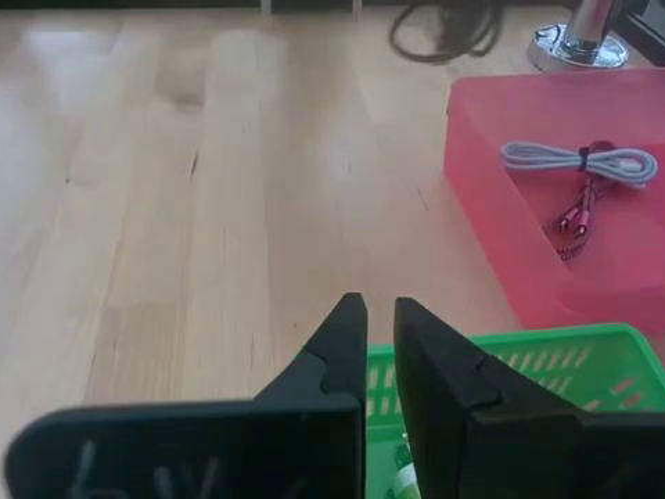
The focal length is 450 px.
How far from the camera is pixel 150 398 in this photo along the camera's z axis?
229mm

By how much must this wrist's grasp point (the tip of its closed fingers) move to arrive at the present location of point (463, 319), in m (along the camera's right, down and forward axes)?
(0.061, 0.022, 0.154)

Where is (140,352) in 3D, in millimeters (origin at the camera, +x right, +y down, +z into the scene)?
(-102, 55, 246)

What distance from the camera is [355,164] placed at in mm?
353

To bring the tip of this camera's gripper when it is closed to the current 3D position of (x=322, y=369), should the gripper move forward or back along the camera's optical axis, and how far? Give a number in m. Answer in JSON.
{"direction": "back", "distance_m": 0.040}

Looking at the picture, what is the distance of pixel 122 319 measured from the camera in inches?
10.20

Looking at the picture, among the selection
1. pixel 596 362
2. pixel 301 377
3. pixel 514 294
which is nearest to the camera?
pixel 301 377

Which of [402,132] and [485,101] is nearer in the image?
[485,101]

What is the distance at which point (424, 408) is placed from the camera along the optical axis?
0.081 m

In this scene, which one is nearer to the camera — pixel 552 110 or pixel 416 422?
pixel 416 422

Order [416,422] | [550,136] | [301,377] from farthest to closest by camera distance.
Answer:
[550,136] → [416,422] → [301,377]

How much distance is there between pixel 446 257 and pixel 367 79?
0.746ft

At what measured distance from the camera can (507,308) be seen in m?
0.268

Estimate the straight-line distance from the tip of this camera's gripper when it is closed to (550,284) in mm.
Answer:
142

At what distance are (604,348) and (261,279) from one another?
187 mm

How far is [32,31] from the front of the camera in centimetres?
48.2

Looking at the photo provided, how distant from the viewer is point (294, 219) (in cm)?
31.3

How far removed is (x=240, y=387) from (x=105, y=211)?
165 millimetres

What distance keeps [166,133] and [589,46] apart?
42.0 centimetres

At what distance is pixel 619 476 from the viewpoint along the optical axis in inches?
1.53

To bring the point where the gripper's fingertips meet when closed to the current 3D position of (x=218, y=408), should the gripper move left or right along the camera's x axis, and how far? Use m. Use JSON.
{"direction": "left", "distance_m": 0.025}

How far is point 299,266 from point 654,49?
1.584ft

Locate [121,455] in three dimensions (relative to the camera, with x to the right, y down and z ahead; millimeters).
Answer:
(-17, 16, 37)

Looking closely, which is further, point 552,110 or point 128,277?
point 552,110

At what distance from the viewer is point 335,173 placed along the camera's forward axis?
1.133 ft

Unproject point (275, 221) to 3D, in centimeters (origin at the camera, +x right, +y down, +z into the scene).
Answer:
(-3.9, -1.9, 31.2)

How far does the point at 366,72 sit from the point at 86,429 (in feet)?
1.493
